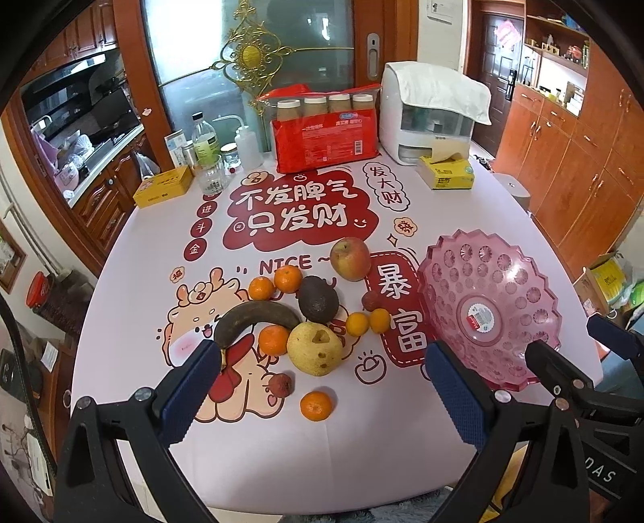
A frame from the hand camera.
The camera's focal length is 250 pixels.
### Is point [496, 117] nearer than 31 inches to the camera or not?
No

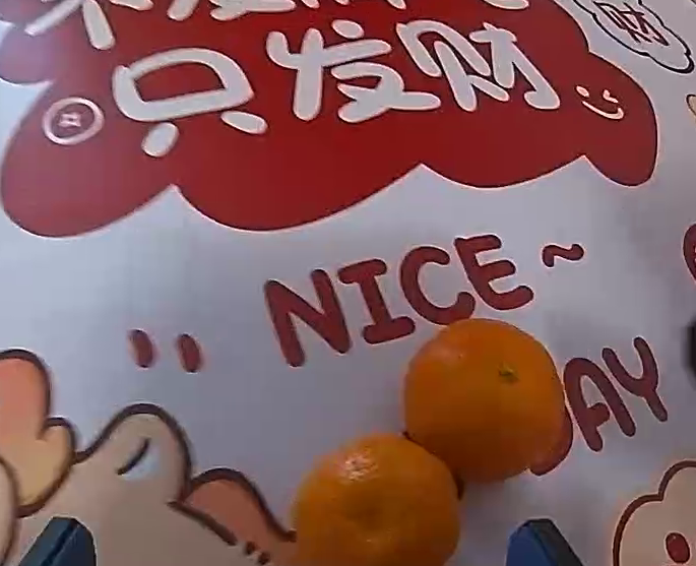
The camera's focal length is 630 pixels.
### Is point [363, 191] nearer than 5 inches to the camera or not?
No

